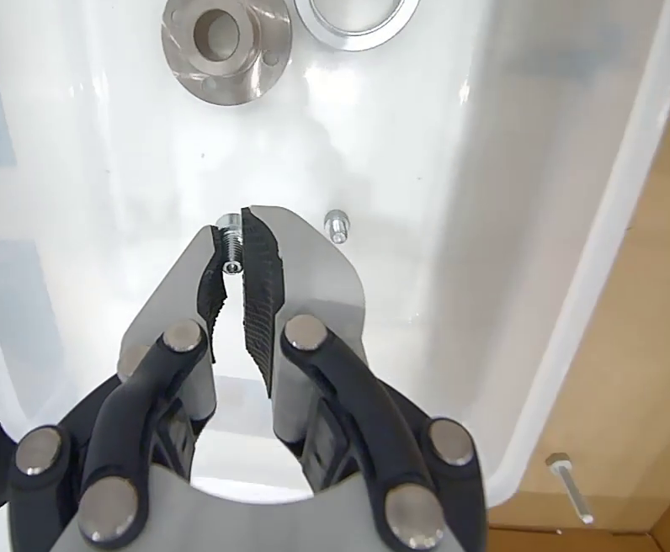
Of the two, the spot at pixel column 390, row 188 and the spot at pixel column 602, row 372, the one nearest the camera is the spot at pixel column 390, row 188.
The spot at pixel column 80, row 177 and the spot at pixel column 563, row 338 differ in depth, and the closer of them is the spot at pixel column 563, row 338.
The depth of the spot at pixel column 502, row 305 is 0.158 meters.
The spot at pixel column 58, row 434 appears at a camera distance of 0.068 meters.
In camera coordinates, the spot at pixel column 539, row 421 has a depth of 0.140 meters.
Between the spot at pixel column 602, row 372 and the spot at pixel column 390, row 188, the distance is 0.172 meters.
